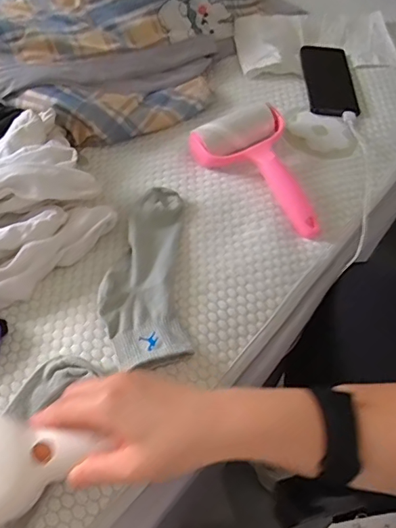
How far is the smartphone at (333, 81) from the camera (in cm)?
70.8
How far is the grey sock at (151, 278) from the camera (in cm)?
51.3
